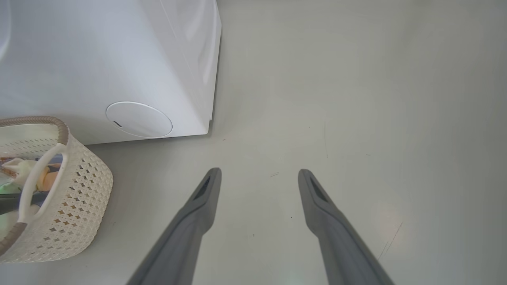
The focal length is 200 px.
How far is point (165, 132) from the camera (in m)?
0.36
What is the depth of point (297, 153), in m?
0.38
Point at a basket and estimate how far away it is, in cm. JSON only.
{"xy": [53, 234], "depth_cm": 24.0}
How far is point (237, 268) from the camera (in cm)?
28.7
